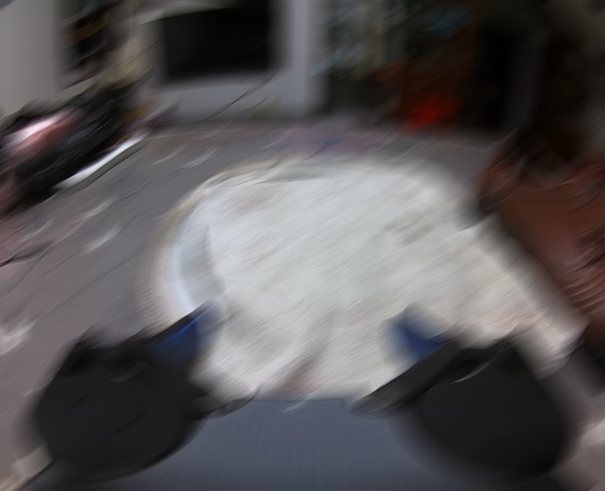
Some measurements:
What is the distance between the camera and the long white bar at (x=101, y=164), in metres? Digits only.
0.31
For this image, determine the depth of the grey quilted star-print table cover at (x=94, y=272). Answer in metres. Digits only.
0.17
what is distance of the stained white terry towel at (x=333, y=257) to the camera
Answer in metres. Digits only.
0.19
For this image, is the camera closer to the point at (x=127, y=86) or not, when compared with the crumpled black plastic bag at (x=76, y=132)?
No.
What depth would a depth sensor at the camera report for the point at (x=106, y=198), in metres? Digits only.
0.26
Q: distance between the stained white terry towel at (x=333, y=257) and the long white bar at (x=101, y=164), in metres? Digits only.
0.34
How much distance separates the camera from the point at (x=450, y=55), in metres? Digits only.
1.86
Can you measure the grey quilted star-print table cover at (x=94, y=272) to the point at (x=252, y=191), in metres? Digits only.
0.16
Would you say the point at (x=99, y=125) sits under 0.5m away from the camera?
Yes.
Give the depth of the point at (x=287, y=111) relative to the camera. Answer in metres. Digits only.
2.09
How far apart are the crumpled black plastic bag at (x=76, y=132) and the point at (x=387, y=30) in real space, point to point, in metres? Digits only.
2.19
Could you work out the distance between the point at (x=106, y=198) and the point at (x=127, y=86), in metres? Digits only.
2.33
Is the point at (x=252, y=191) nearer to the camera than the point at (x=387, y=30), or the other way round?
point at (x=252, y=191)
